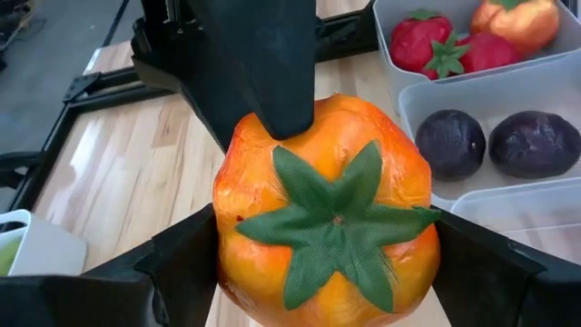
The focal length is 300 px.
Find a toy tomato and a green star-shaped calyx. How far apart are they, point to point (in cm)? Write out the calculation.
Toy tomato: at (329, 245), depth ≈ 7.2 cm
Green star-shaped calyx: at (338, 228), depth ≈ 7.3 cm
Gap in the image plane ≈ 0.5 cm
Depth gap = 7.3 - 7.2 = 0.1 cm
Distance = √(gap in the image plane² + depth gap²) = √(0.5² + 0.1²) = 0.5 cm
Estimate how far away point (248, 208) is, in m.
0.08
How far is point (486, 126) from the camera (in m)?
0.31
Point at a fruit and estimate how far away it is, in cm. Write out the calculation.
Position in the image: (450, 142)
Opposite edges: (436, 111), (468, 176)
Size in pixels = √((468 - 436)² + (176 - 111)²) = 72 px
Real size ≈ 6.5 cm
Depth = focal length · real size / size in pixels = 300 · 6.5 / 72 = 27.1 cm
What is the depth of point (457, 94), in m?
0.29
